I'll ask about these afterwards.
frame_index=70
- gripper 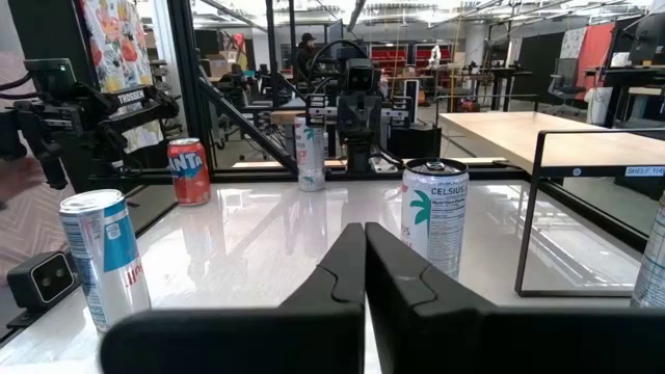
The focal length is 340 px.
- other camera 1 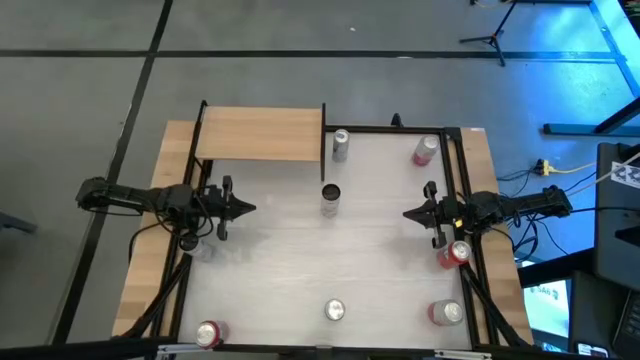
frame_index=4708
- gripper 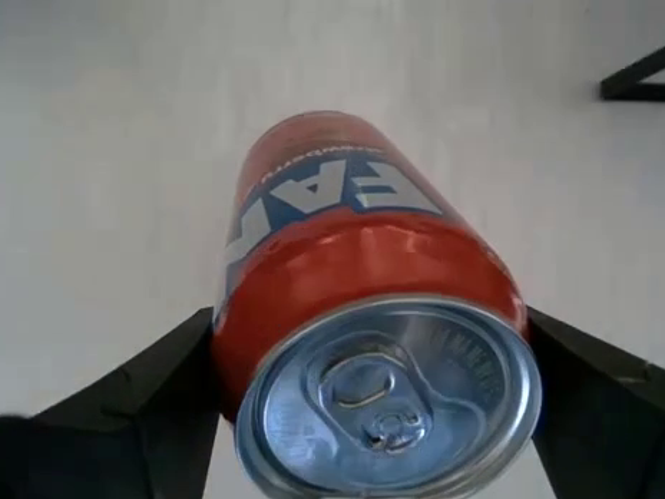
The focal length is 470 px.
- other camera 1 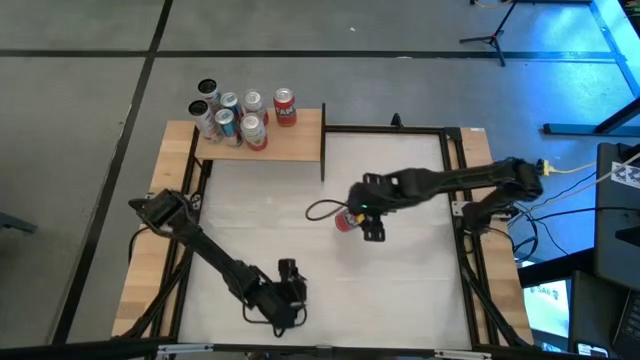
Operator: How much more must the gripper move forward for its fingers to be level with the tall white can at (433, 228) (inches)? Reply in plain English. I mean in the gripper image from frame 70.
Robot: Looking down the gripper's axis, the fingertips are behind the tall white can at (433, 228) by 6.3 in.
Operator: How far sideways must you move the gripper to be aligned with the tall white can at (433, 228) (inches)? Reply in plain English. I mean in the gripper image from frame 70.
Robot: Lining my fingers up with the tall white can at (433, 228) takes a sideways move of 3.0 in right.
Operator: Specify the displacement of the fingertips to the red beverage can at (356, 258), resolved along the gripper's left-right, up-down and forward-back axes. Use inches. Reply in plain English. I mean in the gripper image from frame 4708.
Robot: Reaching the red beverage can at (356, 258) means the fingers travel 0.2 in left, 1.2 in up and 1.1 in back.
